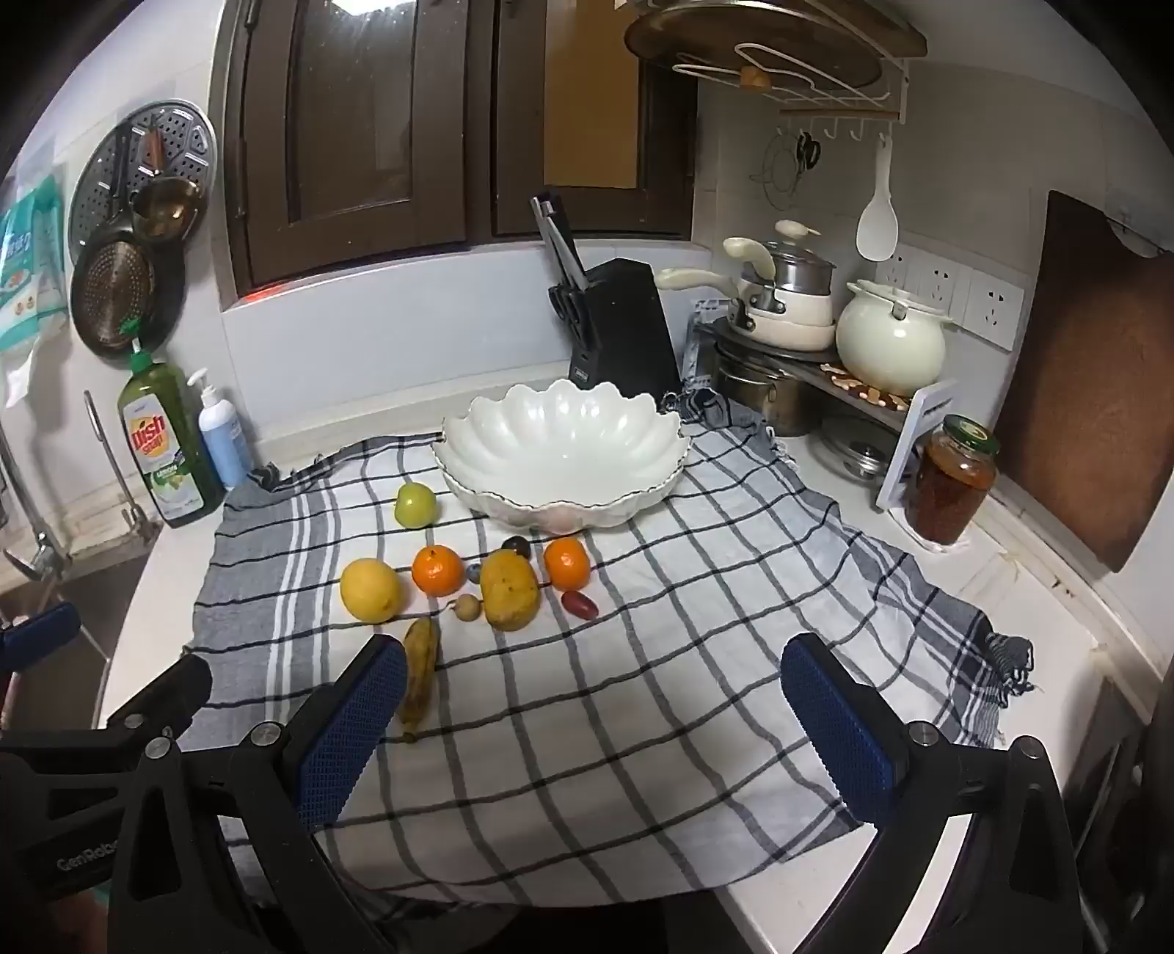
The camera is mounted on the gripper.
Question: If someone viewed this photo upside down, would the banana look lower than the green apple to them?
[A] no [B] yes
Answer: [A] no

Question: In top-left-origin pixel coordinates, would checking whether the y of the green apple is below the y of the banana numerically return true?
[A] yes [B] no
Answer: [A] yes

